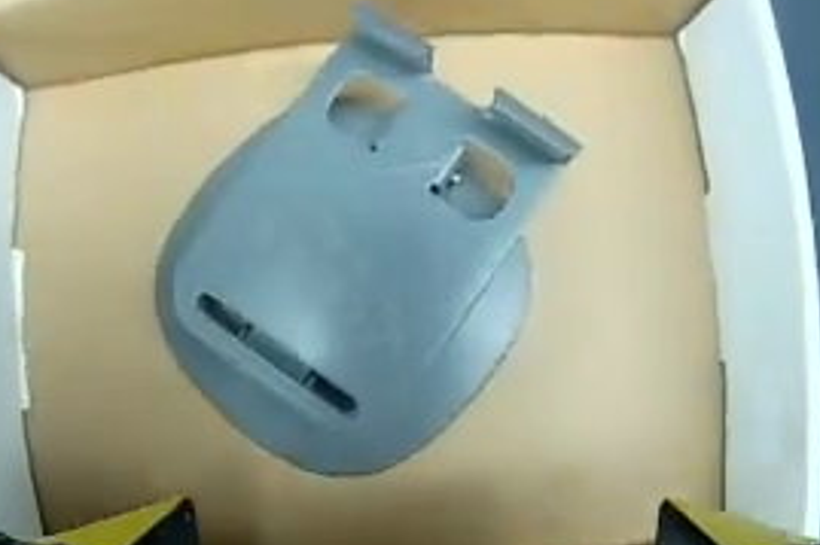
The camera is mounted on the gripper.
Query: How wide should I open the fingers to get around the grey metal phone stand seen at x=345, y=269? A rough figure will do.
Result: about 8cm
